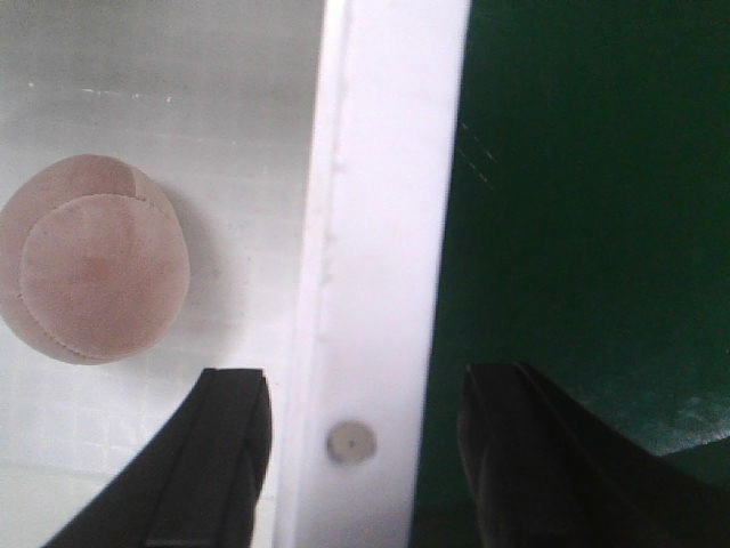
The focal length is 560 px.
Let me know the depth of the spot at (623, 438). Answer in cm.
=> 8.8cm, roughly.
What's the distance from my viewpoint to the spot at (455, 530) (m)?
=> Depth: 0.285m.
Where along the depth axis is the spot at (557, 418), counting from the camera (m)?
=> That's 0.093m.
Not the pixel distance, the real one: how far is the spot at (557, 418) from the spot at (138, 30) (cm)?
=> ~26.0cm
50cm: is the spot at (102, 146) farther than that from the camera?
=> No.
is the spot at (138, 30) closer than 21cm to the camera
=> No.
